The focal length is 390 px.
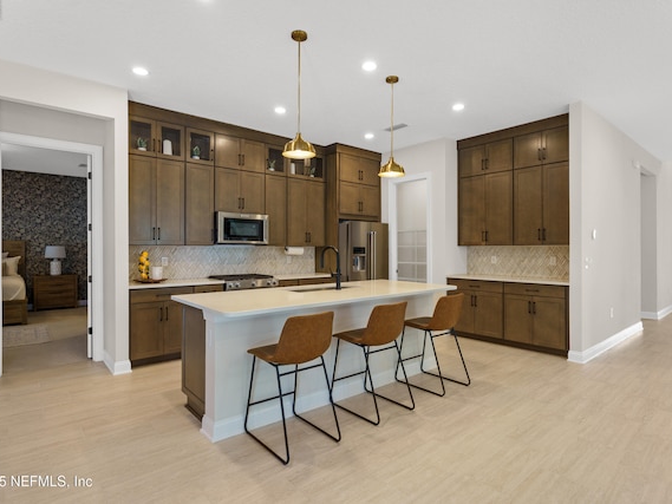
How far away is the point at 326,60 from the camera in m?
3.42

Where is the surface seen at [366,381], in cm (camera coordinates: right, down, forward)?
(28, 119, 359)

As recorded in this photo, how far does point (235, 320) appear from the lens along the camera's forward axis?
9.01 ft

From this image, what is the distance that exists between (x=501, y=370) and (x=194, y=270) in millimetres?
3925

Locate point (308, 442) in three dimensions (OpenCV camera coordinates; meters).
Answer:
(-0.18, 1.27, 2.63)

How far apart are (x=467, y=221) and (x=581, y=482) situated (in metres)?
4.12

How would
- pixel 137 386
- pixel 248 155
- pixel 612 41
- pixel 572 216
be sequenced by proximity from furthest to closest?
1. pixel 248 155
2. pixel 572 216
3. pixel 137 386
4. pixel 612 41

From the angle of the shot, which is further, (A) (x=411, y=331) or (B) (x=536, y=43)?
(A) (x=411, y=331)

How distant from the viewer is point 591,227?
14.9 ft

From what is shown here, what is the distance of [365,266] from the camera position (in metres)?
6.21

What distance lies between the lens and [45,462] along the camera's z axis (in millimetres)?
2405

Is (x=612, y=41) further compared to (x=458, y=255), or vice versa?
(x=458, y=255)

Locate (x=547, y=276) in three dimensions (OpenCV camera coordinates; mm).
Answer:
(2893, 341, 5340)

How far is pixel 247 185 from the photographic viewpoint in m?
5.34

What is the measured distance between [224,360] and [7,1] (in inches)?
110

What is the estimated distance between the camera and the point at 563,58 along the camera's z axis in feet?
11.0

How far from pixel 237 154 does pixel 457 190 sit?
3.27 m

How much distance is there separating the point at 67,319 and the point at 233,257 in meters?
3.74

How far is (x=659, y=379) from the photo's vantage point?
3841mm

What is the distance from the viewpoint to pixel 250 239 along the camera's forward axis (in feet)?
17.4

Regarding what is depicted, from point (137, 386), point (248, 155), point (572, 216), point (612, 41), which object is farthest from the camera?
point (248, 155)

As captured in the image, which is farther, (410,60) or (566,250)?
(566,250)

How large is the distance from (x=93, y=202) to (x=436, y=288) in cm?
384
